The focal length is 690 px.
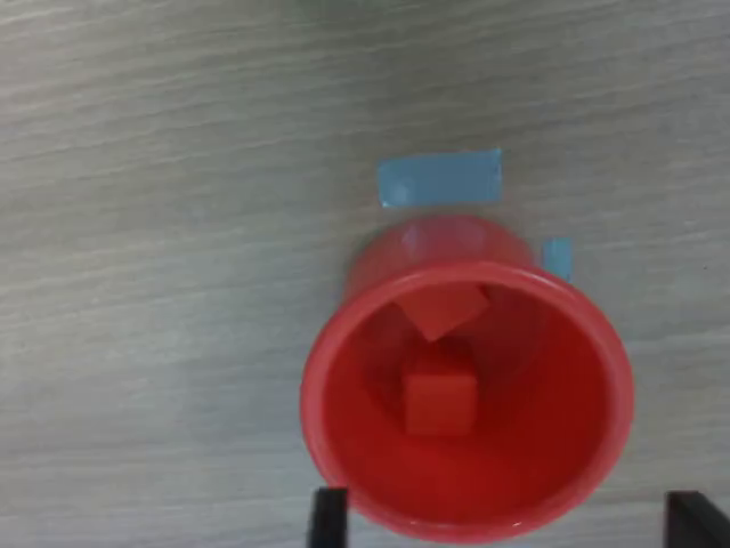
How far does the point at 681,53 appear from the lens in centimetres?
23.1

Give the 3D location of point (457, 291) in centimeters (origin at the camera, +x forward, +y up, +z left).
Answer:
(24.6, -0.6, -3.3)

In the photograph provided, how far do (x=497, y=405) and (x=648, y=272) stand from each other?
0.075 metres

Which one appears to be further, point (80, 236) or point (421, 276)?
point (80, 236)

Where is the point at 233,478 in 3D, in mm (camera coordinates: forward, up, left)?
(301, -87, 56)

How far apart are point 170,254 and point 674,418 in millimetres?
210

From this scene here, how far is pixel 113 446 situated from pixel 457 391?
14.9 centimetres

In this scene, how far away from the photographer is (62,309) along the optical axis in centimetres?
27.2

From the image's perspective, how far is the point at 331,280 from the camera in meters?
0.265

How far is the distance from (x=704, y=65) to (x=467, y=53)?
78 mm

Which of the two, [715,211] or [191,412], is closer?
[715,211]

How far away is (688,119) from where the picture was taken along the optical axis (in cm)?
23.9

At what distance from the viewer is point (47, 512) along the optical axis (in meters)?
0.310

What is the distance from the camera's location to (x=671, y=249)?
0.258m

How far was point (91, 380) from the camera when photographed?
28.4 cm

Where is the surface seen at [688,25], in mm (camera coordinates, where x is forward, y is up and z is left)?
(228, 81, -105)

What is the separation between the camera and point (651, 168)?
24.6 cm

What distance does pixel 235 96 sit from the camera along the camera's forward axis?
239 mm

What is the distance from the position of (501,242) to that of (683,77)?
0.278 feet

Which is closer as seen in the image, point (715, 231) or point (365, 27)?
point (365, 27)

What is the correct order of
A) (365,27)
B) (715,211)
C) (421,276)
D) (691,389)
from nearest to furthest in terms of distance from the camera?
(421,276)
(365,27)
(715,211)
(691,389)

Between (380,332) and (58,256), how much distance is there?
124 millimetres

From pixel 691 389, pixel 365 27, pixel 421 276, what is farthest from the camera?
pixel 691 389
